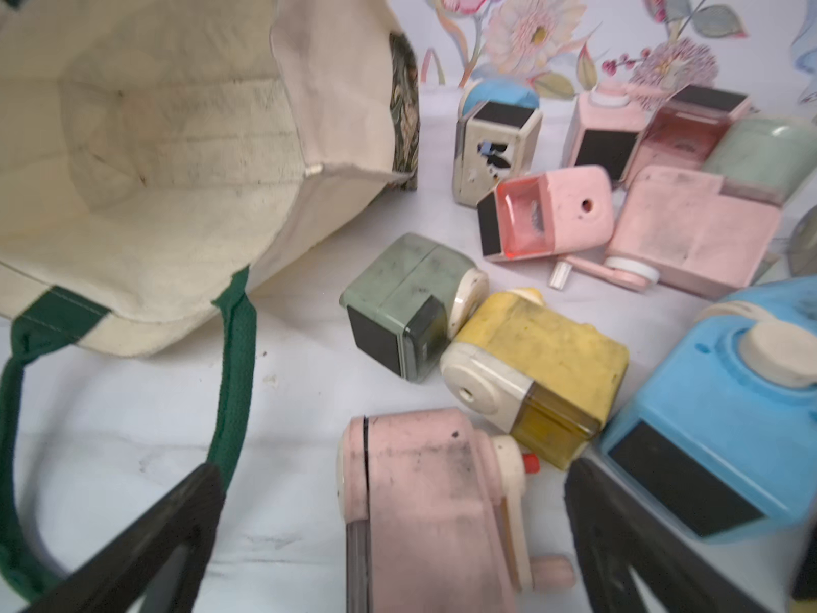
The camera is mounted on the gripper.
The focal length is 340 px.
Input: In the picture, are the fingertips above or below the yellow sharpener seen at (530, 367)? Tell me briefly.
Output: In the picture, the fingertips are below the yellow sharpener seen at (530, 367).
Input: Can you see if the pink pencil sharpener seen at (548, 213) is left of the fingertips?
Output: No.
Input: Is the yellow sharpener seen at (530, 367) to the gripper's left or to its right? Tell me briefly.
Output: Right.
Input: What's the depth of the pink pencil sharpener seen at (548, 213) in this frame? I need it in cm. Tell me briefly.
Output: The depth is 23.2 cm.
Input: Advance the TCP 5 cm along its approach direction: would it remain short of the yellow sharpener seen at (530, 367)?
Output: Yes.
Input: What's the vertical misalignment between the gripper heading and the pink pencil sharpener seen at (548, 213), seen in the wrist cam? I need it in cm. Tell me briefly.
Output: Roughly 2.9 cm up.
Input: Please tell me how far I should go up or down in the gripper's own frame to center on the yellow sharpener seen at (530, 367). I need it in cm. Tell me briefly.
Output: Go 2.4 cm down.
